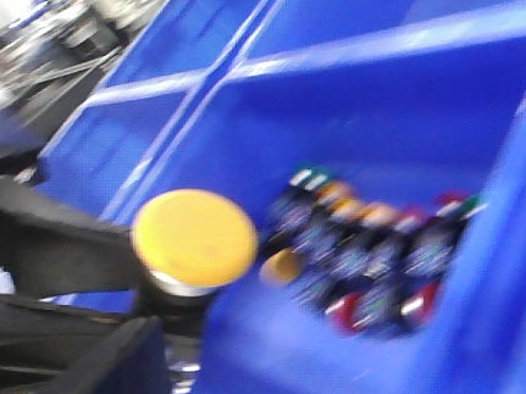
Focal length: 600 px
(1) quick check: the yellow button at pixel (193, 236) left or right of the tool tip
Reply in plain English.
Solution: Easy: left.
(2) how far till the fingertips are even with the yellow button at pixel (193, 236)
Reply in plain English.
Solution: Around 7.7 centimeters to go.
